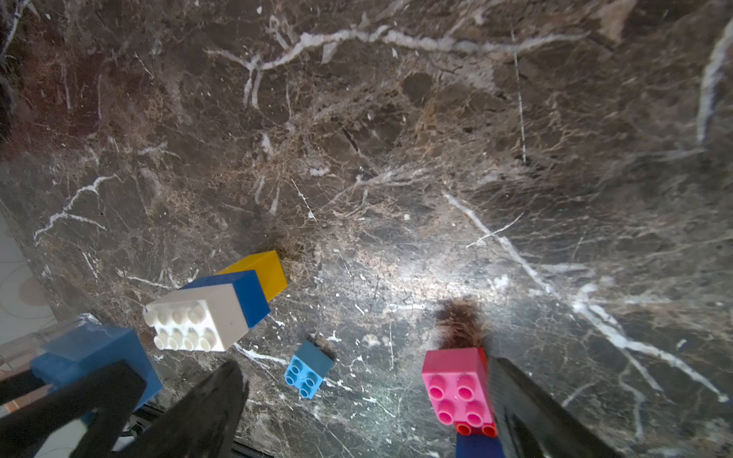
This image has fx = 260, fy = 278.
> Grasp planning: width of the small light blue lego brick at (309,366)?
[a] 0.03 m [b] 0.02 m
a
